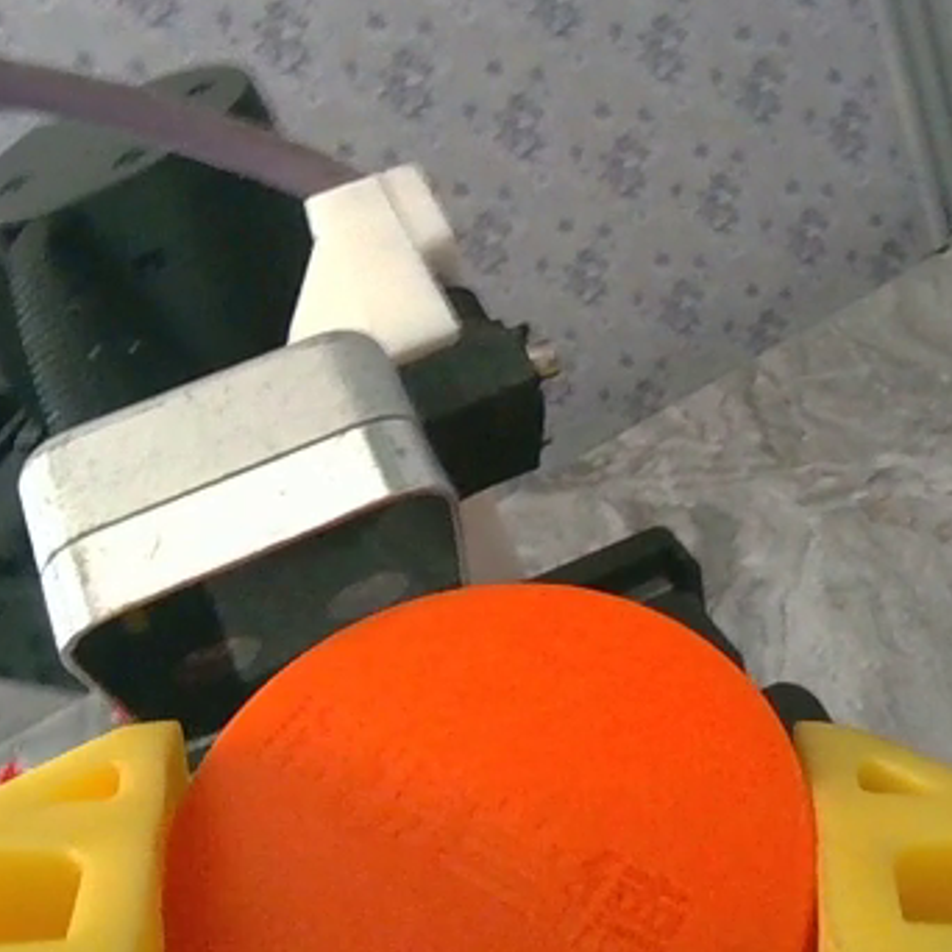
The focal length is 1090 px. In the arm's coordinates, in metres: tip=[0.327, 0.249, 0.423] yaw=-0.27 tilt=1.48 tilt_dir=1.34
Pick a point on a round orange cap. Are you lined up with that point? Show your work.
Round orange cap: at (491, 816)
Going straight down, the gripper lands at: (483, 796)
Error right in the image: about 0.007 m
Error up in the image: about -0.013 m
Image right, in the arm's axes = (cos(yaw), sin(yaw)) = (cos(-0.27), sin(-0.27)) = (0.964, -0.267)
Image up, in the arm's axes = (-sin(yaw), cos(yaw)) = (0.267, 0.964)
Move = error right * image right + error up * image up = 0.007 * (0.964, -0.267) + (-0.013) * (0.267, 0.964) = (0.003, -0.014) m
Goal = tip + move = (0.327, 0.249) + (0.003, -0.014) = (0.330, 0.235) m
Length of the move = sqrt(0.003^2 + (-0.014)^2) = 0.014 m
Lined up (within 0.02 m)? 0.014 < 0.02, so yes
